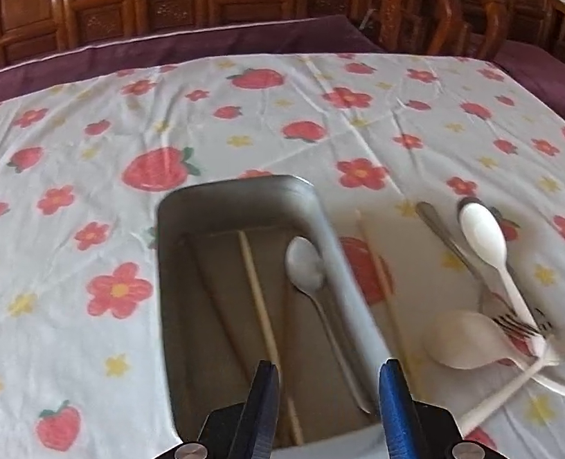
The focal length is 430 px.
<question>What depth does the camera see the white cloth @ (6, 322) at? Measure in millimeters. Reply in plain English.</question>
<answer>It's 286 millimeters away.</answer>
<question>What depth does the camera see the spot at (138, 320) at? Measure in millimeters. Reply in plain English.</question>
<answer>It's 294 millimeters away.</answer>
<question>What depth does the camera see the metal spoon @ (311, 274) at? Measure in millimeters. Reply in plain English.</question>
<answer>It's 313 millimeters away.</answer>
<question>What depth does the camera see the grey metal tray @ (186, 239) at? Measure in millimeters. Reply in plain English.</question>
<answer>It's 346 millimeters away.</answer>
